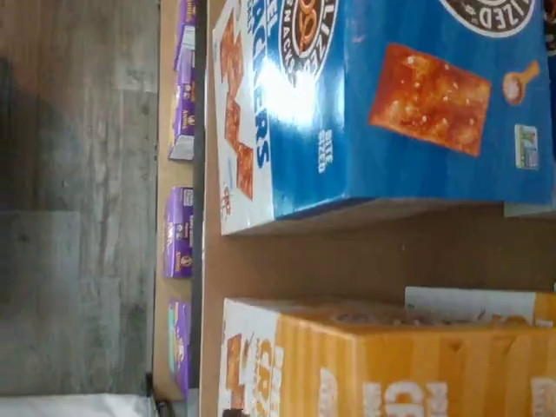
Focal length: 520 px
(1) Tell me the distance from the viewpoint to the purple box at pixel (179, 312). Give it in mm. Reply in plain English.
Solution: Its depth is about 823 mm.
